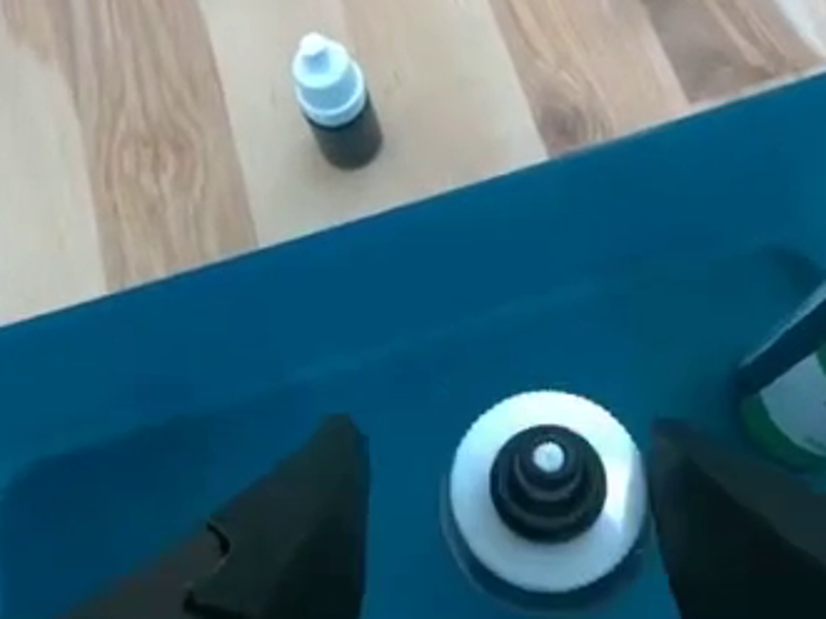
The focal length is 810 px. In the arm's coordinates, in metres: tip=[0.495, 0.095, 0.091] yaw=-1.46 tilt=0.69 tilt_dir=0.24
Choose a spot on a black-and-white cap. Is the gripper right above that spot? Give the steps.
Black-and-white cap: at (547, 490)
Spot straight below the gripper: (510, 448)
Offset right in the picture: about 0.004 m
Offset up in the picture: about -0.007 m
Picture right, in the arm's axes = (cos(yaw), sin(yaw)) = (cos(-1.46), sin(-1.46)) = (0.111, -0.994)
Picture up, in the arm's axes = (-sin(yaw), cos(yaw)) = (0.994, 0.111)
Move = offset right * picture right + offset up * picture up = 0.004 * (0.111, -0.994) + (-0.007) * (0.994, 0.111) = (-0.007, -0.005) m
Target = tip + move = (0.495, 0.095) + (-0.007, -0.005) = (0.488, 0.090) m
Distance to move = sqrt((-0.007)^2 + (-0.005)^2) = 0.009 m
Lined up (within 0.02 m)? 0.009 < 0.02, so yes
